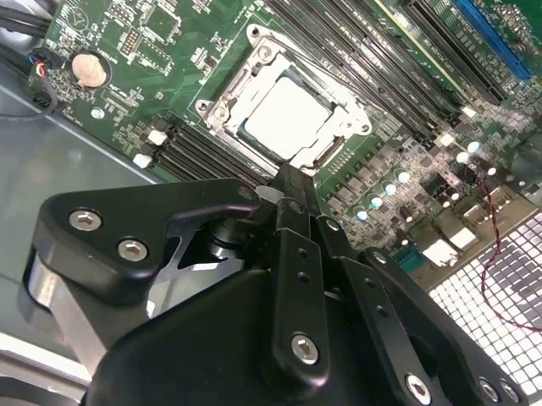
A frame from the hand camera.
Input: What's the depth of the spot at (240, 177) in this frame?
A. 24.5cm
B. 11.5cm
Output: A
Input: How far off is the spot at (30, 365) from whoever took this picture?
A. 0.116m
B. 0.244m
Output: A
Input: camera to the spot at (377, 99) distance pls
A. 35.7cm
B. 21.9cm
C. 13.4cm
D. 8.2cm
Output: B
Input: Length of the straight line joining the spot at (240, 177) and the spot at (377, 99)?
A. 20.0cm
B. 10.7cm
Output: B
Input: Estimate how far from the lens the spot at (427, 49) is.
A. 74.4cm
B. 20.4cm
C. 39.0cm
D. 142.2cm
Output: B
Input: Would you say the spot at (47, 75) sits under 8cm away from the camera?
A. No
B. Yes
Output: A
